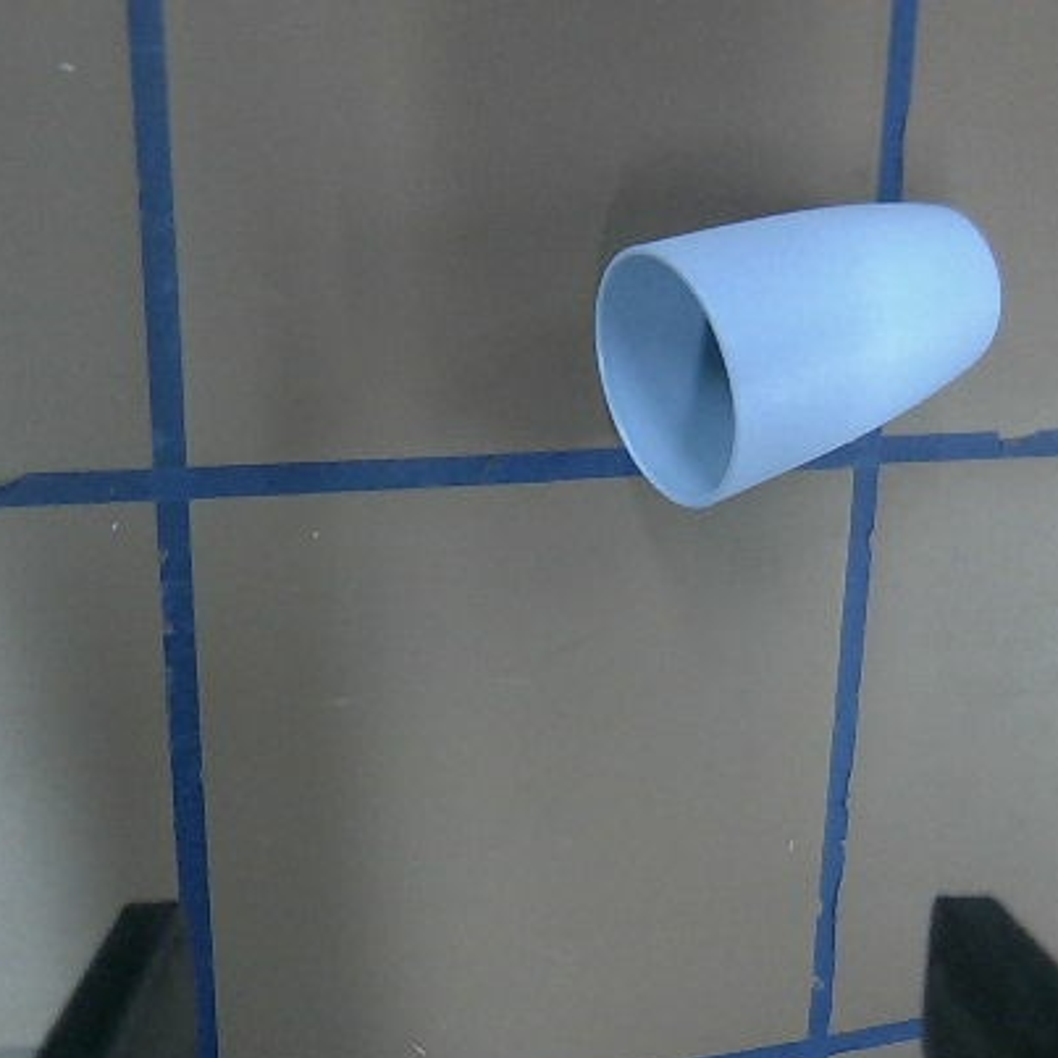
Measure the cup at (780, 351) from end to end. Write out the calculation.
True size ≈ 12.0 cm
Edge pixels: (603, 391), (998, 302)
Size in the image = √((998 − 603)² + (391 − 302)²) = 405 px
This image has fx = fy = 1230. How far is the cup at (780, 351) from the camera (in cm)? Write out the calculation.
Distance from the camera = focal length × true size ÷ size in the image = 1230 × 12.0 ÷ 405 = 36.4 cm
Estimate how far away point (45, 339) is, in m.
0.352
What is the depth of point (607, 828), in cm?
44.2
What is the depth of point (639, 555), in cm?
42.0
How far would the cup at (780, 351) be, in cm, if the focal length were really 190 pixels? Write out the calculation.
Distance from the camera = focal length × true size ÷ size in the image = 190 × 12.0 ÷ 405 = 5.6 cm
